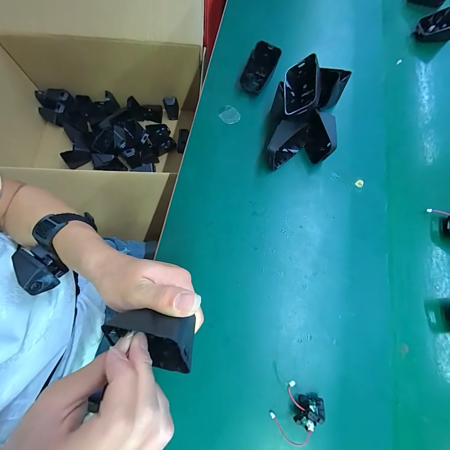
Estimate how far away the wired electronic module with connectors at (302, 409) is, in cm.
22.6
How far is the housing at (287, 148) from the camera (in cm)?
30.5
